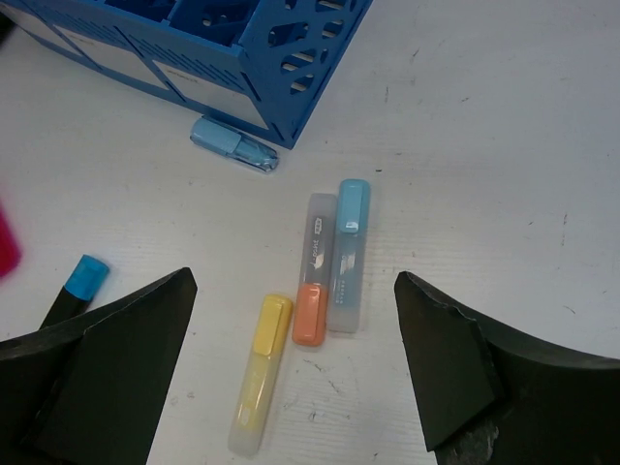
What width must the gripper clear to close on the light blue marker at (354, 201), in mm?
23 millimeters
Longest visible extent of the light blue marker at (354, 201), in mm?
116 millimeters
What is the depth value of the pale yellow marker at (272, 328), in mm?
284 millimeters
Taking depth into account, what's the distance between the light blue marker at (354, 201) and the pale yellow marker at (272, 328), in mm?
115 millimeters
